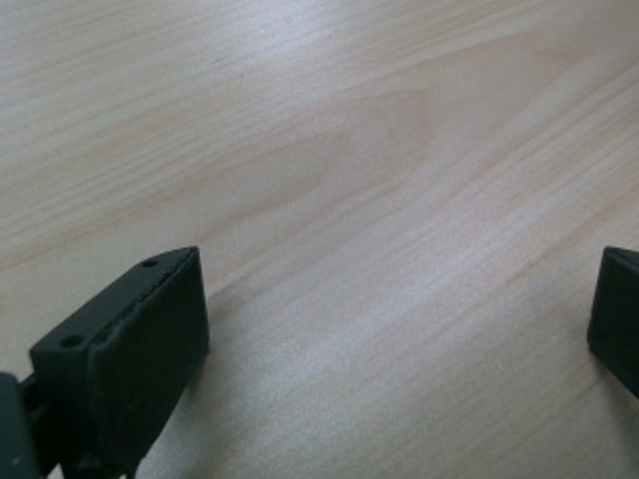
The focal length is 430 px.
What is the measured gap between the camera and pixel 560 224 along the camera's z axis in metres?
0.109

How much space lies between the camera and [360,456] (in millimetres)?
89

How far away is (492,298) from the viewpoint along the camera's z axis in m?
0.101

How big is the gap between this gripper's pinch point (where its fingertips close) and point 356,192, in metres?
0.022

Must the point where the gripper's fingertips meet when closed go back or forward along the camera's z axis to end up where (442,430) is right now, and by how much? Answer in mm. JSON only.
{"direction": "back", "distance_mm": 22}

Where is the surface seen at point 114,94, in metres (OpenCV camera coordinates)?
(-0.064, -0.046, 0.140)

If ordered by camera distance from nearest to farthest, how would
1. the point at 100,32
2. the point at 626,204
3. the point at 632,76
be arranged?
the point at 626,204 < the point at 632,76 < the point at 100,32

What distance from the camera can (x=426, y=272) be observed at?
0.347 feet

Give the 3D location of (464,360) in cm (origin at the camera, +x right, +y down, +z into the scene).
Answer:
(3.3, 2.7, 9.6)

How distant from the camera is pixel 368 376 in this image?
9.6cm

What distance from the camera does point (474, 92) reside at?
131 mm

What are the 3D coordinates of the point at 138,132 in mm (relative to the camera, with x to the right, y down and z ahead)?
(-53, -32, 132)

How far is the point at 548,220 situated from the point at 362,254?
0.050m

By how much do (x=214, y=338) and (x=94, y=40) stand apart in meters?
0.116

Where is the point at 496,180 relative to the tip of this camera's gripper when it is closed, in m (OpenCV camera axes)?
(0.030, -0.023, 0.005)

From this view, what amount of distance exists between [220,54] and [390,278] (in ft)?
0.315

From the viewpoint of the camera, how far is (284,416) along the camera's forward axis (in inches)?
3.67

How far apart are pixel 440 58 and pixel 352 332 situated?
9.6 centimetres

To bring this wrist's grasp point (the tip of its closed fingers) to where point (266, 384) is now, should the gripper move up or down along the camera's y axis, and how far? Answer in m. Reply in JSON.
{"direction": "down", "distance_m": 0.026}

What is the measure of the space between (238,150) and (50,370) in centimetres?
8.3

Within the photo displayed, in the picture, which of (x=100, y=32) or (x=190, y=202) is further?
(x=100, y=32)

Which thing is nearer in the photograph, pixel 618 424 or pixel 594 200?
pixel 618 424

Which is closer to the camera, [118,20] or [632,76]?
[632,76]

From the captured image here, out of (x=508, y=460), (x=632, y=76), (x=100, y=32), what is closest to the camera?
(x=508, y=460)

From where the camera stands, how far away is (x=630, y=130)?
12.1cm

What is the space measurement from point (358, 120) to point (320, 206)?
32 millimetres

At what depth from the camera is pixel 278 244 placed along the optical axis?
4.42 inches
